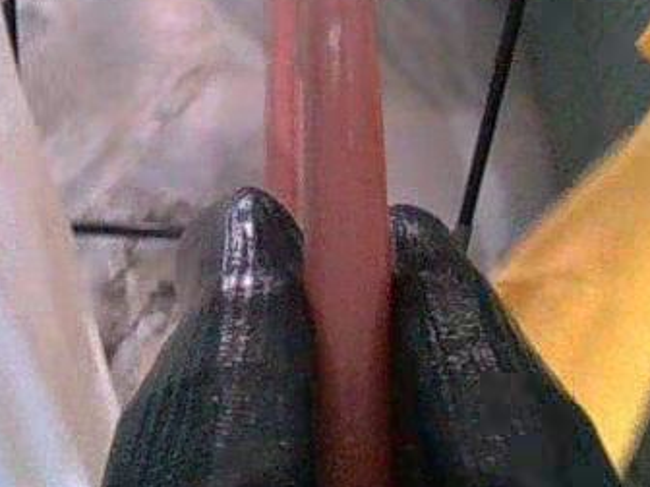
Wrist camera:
**Question:** Compute the depth of the surface at (186, 207) in camera coordinates.
**Answer:** Roughly 94.7 centimetres

**Question:** Compute the depth of the surface at (194, 329) in camera coordinates.
**Answer:** Roughly 6.5 centimetres

**Question:** Compute the depth of the surface at (405, 460) in camera coordinates.
**Answer:** Roughly 6.5 centimetres

**Question:** Compute the depth of the surface at (188, 397) in camera coordinates.
**Answer:** Roughly 6.0 centimetres

**Question:** Compute the depth of the surface at (178, 203) in camera coordinates.
**Answer:** Roughly 94.8 centimetres

**Question:** Compute the depth of the surface at (426, 310) in camera coordinates.
**Answer:** Roughly 6.9 centimetres

**Question:** What's the range from the camera to the surface at (399, 217)?
**Answer:** Roughly 8.4 centimetres

